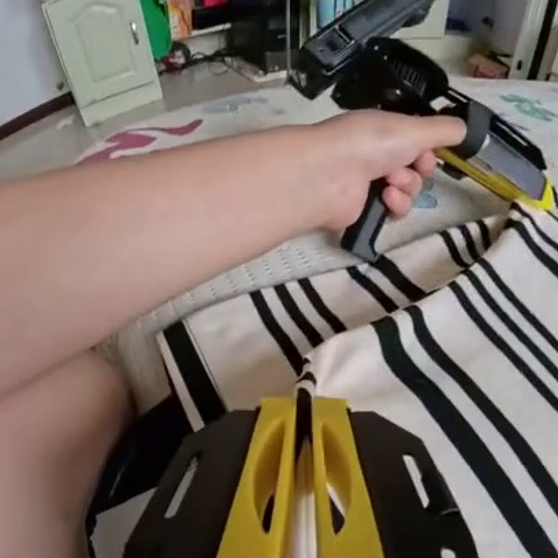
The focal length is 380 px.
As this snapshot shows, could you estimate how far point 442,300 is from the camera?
0.237 m

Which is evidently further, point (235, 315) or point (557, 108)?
point (557, 108)

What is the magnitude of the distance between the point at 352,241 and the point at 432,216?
112 millimetres

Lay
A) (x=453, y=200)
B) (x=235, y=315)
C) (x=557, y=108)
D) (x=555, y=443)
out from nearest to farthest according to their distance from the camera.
(x=555, y=443)
(x=235, y=315)
(x=453, y=200)
(x=557, y=108)

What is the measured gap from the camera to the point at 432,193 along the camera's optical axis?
1.210 ft

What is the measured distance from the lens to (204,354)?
0.755 feet

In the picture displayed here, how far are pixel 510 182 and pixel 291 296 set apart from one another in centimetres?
20.1

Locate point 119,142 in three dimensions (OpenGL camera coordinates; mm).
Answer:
(-201, 185, -478)

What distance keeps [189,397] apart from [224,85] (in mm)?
2713

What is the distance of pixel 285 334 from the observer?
0.237 meters

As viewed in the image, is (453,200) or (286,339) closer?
(286,339)

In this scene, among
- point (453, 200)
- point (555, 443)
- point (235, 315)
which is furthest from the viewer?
point (453, 200)

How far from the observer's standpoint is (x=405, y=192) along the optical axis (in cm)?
27.4

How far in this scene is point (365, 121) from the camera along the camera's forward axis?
9.19 inches

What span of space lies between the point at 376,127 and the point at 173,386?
0.198 meters

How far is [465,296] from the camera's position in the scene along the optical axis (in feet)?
0.794

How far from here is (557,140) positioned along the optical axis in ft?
1.659

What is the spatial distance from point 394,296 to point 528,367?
101 mm

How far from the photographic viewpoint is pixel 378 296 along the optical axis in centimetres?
26.2

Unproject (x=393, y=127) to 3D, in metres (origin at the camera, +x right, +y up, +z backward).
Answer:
(0.069, 0.098, -0.236)

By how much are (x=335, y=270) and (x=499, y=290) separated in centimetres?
11.9

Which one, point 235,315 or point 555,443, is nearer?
point 555,443

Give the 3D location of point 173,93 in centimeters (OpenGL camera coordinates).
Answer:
(-70.4, 129.3, -252.8)
